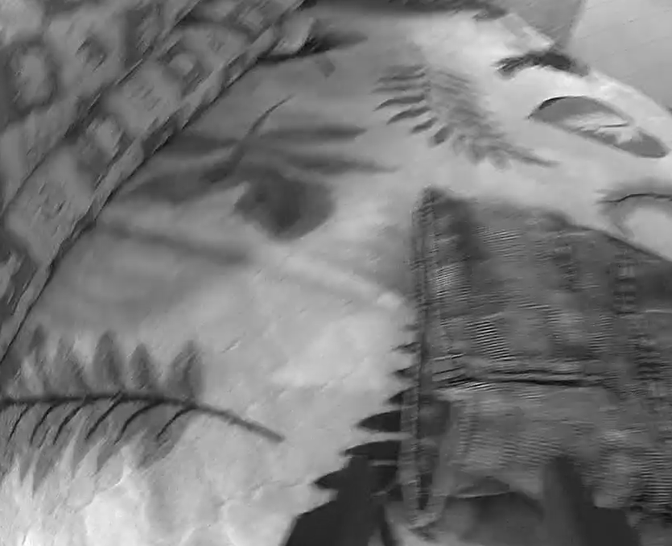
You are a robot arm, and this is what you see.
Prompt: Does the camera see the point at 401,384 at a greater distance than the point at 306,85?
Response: No.

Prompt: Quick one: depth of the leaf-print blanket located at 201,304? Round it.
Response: Depth: 23 centimetres.

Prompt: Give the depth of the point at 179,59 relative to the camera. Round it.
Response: Around 30 centimetres.

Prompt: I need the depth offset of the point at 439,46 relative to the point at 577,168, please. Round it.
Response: The gap is 10 centimetres.

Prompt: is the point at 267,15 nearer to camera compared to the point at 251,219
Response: No.

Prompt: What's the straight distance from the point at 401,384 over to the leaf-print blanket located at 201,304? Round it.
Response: Roughly 10 centimetres in a straight line.

